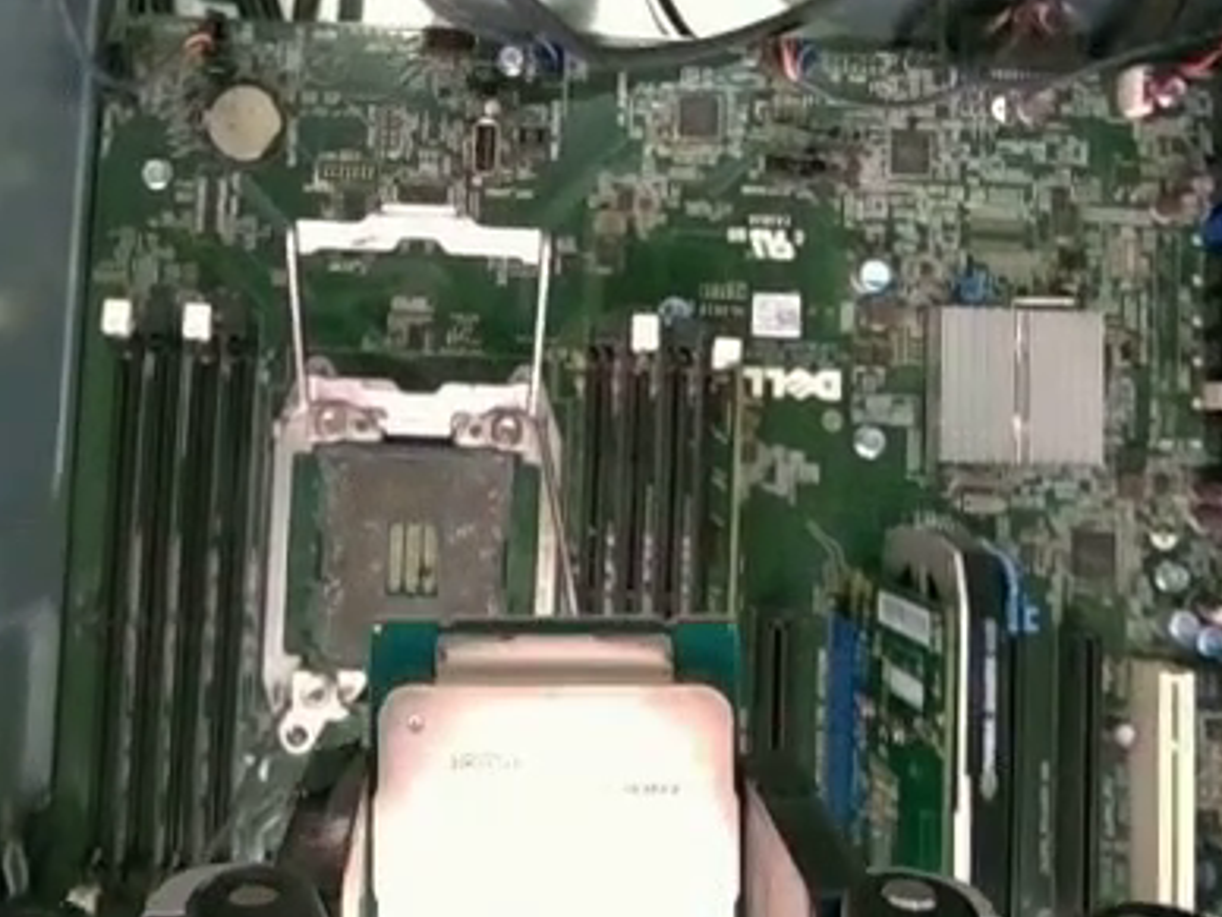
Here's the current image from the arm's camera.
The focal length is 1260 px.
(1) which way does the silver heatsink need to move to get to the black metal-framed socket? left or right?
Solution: Left
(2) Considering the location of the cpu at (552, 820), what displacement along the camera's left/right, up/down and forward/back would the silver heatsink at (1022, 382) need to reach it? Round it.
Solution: Left: 13 cm, down: 4 cm and back: 18 cm
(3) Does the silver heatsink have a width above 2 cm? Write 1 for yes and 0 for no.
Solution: 1
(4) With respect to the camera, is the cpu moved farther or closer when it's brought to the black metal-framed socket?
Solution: Farther
